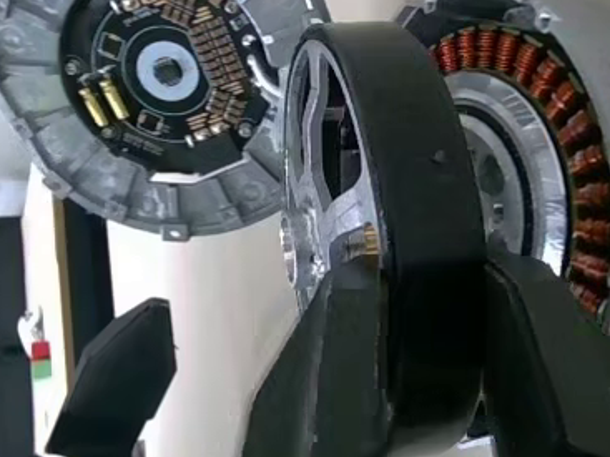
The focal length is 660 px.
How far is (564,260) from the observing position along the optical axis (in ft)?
0.371

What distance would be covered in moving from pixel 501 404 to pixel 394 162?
0.110ft

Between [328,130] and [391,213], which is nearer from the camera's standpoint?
[391,213]

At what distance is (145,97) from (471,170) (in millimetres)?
109

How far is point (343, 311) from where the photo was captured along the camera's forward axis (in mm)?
77

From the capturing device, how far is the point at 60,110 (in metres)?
0.173

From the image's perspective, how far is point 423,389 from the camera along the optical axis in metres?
0.088

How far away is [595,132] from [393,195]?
43mm

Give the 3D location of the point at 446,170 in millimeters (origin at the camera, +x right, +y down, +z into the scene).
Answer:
(19, -8, 87)

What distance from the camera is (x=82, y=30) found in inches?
6.51

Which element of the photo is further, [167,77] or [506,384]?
[167,77]

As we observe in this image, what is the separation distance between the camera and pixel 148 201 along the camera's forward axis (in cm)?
18.2

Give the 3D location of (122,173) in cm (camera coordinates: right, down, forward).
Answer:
(-4.9, -1.5, 17.9)

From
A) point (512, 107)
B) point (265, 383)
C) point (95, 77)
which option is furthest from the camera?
point (95, 77)

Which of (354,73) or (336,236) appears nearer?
(354,73)

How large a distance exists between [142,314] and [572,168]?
0.484 ft

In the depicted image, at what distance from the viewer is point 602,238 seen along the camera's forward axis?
0.347 ft

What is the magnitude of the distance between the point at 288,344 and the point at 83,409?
16.5cm

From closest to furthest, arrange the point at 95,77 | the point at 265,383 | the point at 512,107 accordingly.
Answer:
the point at 265,383 < the point at 512,107 < the point at 95,77

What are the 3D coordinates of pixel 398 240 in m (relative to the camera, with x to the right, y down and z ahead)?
(0.012, 0.002, 0.083)

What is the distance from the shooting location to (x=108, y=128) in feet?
0.576

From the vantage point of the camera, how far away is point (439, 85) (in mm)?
95

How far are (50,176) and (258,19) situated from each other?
0.070 meters
